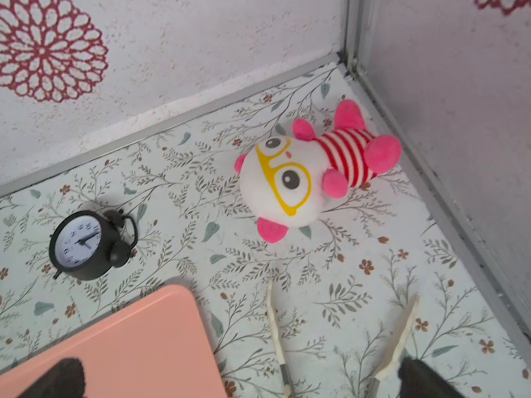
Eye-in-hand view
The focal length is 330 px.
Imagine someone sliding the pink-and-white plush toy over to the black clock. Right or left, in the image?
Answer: left
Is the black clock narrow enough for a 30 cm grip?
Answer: yes
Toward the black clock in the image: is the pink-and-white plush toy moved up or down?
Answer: down
